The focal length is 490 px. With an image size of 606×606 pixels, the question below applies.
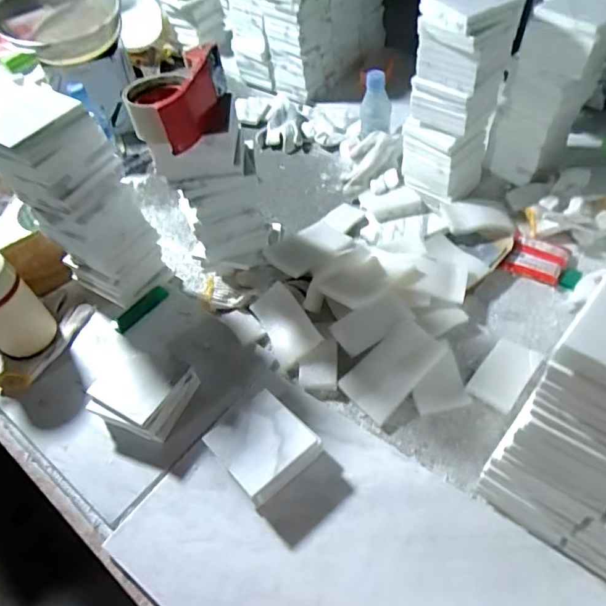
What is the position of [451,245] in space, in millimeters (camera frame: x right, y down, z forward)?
(239, -89, 799)

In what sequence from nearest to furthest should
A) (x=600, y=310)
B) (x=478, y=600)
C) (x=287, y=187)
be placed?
(x=600, y=310), (x=478, y=600), (x=287, y=187)

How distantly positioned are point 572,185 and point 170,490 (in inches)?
29.81

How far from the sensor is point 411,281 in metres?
0.743

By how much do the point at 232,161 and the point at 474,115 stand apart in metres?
0.384

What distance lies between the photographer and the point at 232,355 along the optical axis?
72.7cm

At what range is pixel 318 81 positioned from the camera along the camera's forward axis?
1.103 m

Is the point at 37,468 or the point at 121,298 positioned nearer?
the point at 37,468

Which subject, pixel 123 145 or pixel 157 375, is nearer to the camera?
pixel 157 375

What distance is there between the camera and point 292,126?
1.038 metres

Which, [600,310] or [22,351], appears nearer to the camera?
[600,310]

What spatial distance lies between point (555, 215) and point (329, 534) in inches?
23.34

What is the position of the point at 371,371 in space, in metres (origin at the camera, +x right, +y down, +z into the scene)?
(0.095, 0.097, 0.677)

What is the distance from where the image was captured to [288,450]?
22.24 inches

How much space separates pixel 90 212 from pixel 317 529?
0.480 meters

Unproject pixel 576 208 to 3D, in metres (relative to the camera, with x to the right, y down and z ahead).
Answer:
(0.417, -0.141, 0.760)

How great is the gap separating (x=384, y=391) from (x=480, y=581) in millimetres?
253

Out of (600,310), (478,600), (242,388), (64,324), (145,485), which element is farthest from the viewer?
(64,324)

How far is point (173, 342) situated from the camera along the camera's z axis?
747mm

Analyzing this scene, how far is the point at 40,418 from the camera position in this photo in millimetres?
687

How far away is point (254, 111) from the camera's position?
1097mm

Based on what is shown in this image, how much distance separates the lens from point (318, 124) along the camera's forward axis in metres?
1.047

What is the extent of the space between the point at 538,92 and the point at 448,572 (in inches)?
28.11
